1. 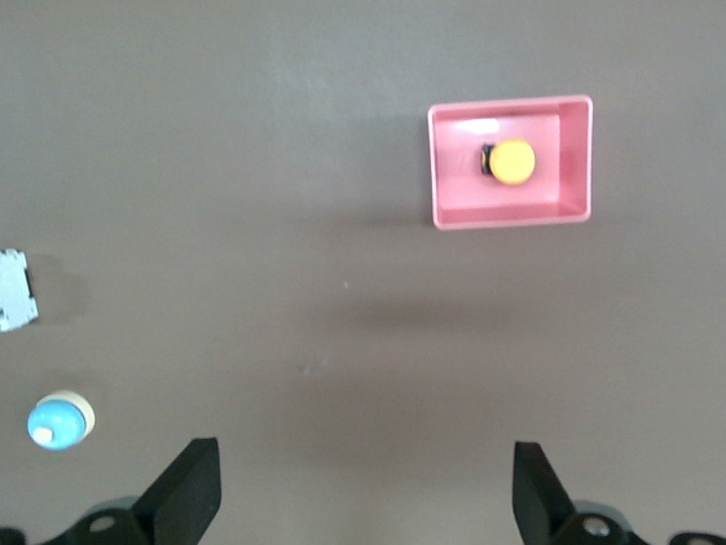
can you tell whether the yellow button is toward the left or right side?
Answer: right
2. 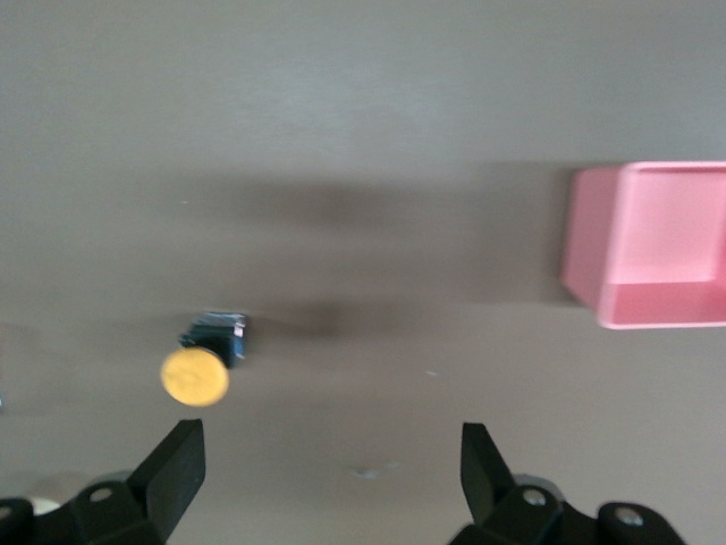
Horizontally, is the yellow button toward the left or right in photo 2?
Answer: left
